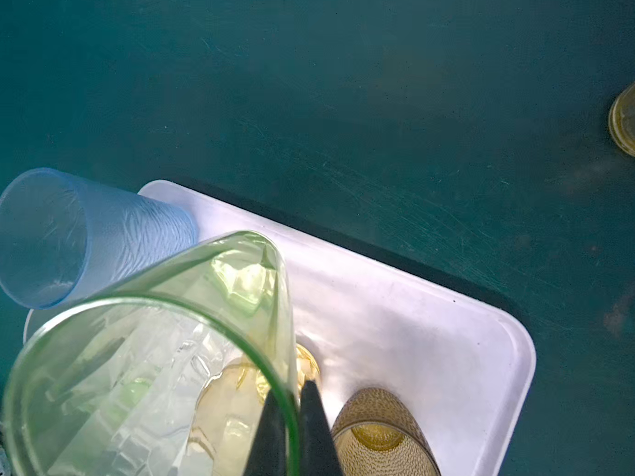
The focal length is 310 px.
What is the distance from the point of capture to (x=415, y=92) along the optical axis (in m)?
0.28

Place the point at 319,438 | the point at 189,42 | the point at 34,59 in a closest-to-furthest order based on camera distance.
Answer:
the point at 319,438 → the point at 189,42 → the point at 34,59

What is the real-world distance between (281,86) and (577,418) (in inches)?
13.91

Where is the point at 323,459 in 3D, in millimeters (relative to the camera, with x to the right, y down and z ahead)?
(1, 41, 64)

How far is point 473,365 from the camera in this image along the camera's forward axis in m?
0.27

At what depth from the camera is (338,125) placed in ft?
0.96

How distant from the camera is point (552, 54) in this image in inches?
10.48

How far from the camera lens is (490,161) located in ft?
0.90

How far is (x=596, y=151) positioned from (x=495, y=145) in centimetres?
6.8

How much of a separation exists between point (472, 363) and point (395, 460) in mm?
95

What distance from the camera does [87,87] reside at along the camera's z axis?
33.7 cm

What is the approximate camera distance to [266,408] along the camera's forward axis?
7.7cm

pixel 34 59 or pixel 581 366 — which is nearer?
pixel 581 366

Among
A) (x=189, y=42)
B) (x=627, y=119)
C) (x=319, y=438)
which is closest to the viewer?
(x=319, y=438)

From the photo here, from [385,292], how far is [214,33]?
0.985ft

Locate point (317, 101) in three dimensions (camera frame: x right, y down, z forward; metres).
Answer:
(-0.001, -0.123, 0.295)

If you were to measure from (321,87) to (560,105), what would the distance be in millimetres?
193

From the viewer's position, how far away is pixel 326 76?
293 millimetres

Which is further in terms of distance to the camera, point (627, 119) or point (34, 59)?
point (34, 59)

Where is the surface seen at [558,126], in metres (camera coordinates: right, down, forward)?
(0.188, -0.083, 0.266)

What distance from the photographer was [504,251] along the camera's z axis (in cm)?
27.1

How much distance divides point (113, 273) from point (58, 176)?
2.64 inches
